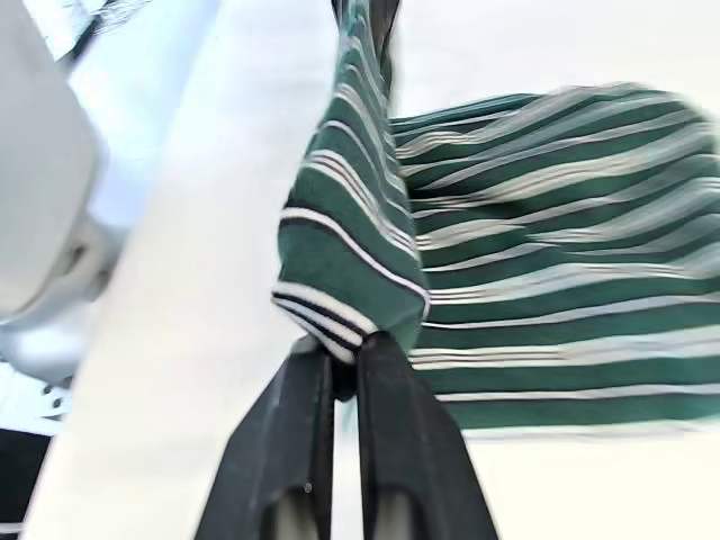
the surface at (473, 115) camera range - 10in
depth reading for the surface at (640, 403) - 6in
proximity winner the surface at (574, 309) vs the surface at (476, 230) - The surface at (574, 309)
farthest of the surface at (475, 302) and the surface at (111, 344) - The surface at (111, 344)
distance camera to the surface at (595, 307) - 7in
